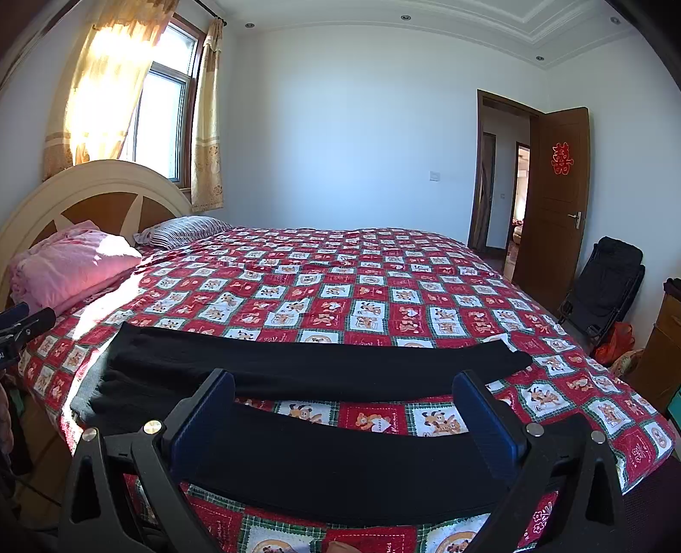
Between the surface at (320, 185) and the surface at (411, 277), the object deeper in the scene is the surface at (320, 185).
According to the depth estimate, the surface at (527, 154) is 3.39 metres from the camera.
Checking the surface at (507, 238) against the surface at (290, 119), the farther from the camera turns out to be the surface at (507, 238).
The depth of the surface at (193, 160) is 1.71 metres.
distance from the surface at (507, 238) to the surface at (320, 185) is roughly 3.39 metres
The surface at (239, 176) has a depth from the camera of 2.41 metres.
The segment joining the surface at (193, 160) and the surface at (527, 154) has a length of 4.88 metres.
